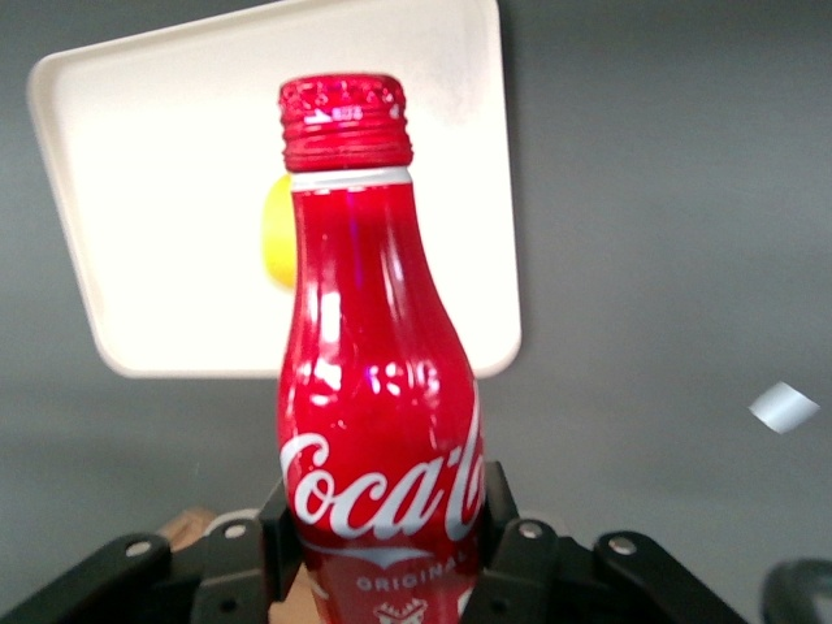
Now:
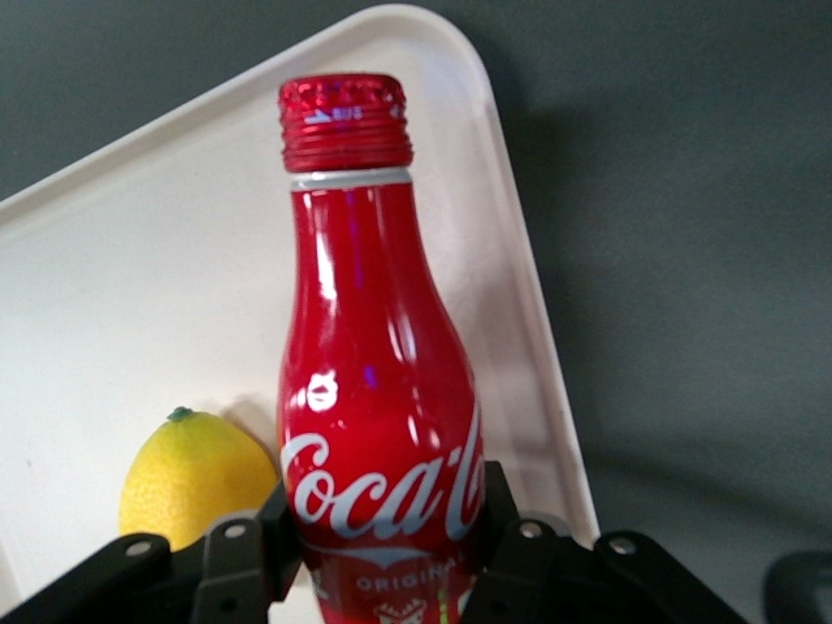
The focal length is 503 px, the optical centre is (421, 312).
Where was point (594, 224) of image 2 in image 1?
[531, 98]
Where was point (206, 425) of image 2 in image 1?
hidden
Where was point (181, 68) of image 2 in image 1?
out of view
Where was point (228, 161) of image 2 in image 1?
[335, 31]
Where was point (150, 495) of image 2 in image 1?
[283, 205]
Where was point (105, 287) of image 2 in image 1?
[230, 99]
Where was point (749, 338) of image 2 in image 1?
[589, 162]
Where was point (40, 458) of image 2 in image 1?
[150, 216]
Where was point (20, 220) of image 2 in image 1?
[166, 44]
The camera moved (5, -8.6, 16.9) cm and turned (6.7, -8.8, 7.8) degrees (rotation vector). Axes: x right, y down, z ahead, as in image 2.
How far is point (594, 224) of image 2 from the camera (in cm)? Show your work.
Same point in image 1: (531, 98)
Lens distortion: small
Without the rotation = (531, 98) rotated by (-6.7, 8.8, -7.8) degrees = (582, 139)
Shift in y = 139 − 224 = -85 px
Pixels from centre = 139 − 312 = -173 px
Depth = (focal length × move down − pixels from centre × move ahead) ÷ shift = (503 × (-8.6) − (-173) × 16.9) ÷ (-85) = (-4325.8 − (-2923.7)) ÷ (-85) = -1402.1 ÷ (-85) = 16.5 cm
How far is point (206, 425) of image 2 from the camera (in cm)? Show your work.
Same point in image 1: hidden, so can't triangulate
Depth ≈ 18.9 cm
